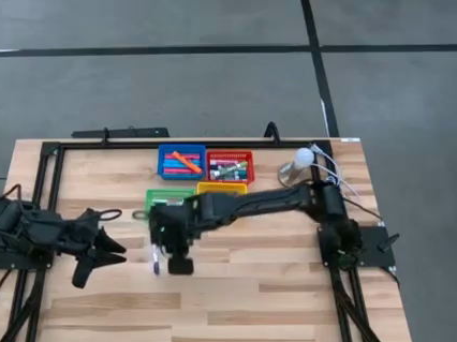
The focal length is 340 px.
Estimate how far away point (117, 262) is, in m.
0.751
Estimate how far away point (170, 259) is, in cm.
81.0
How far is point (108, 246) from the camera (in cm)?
76.9
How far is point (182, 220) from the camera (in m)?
0.732
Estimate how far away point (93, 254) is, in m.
0.708
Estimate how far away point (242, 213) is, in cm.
70.1
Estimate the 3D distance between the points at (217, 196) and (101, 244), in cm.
28.3
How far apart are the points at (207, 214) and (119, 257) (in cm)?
21.8
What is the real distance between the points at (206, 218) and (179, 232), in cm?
11.8
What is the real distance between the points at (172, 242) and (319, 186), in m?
0.353
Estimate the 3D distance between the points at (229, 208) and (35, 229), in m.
0.370
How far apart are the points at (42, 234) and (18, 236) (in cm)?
7.0
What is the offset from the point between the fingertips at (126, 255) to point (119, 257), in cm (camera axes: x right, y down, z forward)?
-1.0, 0.1, -2.2
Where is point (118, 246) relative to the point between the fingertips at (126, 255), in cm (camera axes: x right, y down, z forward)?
-1.7, -2.2, -0.1
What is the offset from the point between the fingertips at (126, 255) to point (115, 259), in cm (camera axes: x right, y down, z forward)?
-1.9, 0.5, -2.6
